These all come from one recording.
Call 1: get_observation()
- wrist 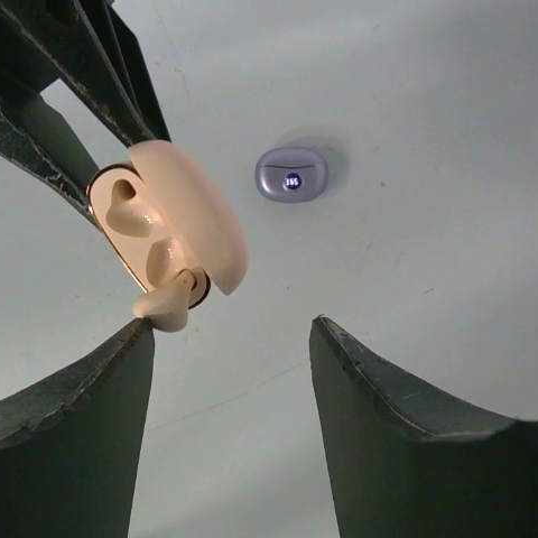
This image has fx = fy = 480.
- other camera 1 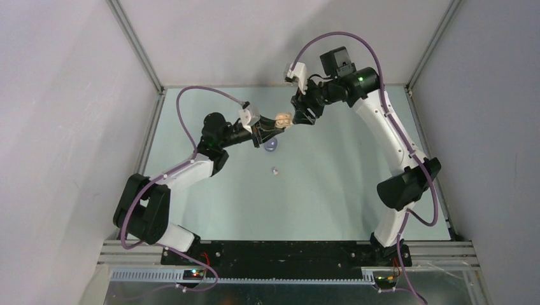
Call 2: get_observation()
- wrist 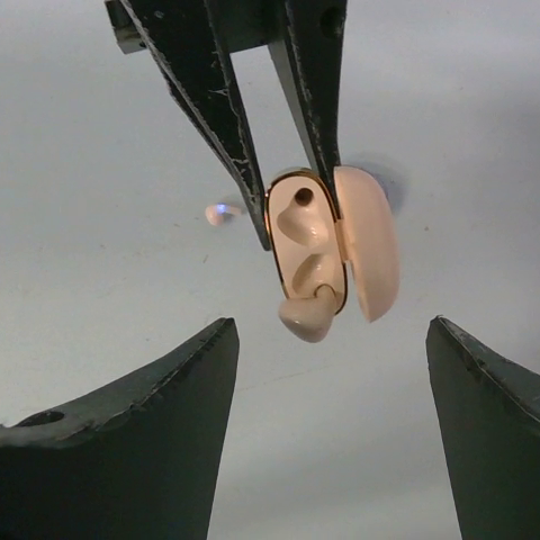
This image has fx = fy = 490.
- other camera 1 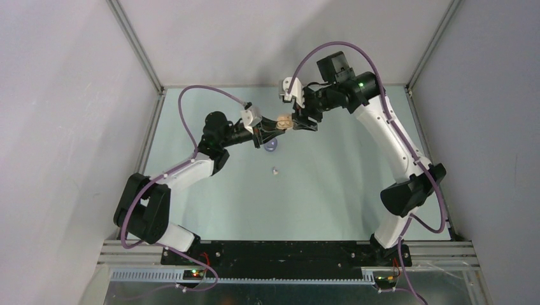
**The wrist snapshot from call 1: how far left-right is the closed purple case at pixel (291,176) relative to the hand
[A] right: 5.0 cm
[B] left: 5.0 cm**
A

